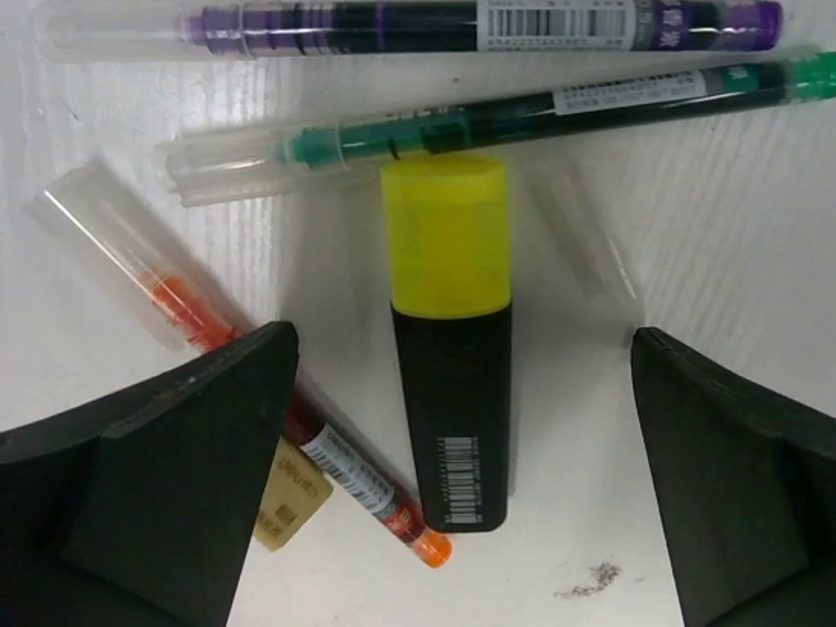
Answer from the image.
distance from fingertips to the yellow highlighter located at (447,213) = 41 mm.
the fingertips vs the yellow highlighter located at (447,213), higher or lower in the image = Lower.
